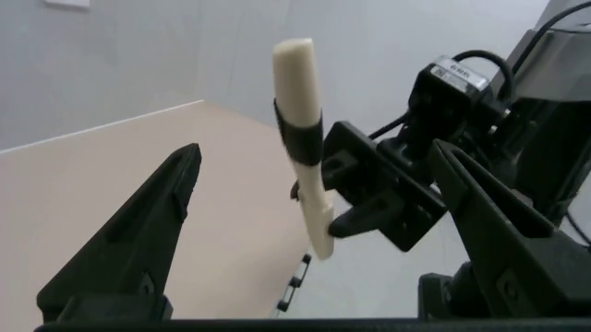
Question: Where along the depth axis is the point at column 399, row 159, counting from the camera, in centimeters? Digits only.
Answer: 23.6

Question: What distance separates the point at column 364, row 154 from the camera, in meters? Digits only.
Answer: 0.253

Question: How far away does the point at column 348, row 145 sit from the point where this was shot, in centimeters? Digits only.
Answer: 26.2

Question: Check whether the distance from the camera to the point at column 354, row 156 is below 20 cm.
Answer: no

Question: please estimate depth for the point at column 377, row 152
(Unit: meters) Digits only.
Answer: 0.245

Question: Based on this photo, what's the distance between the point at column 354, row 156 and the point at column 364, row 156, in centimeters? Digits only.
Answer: 0.9

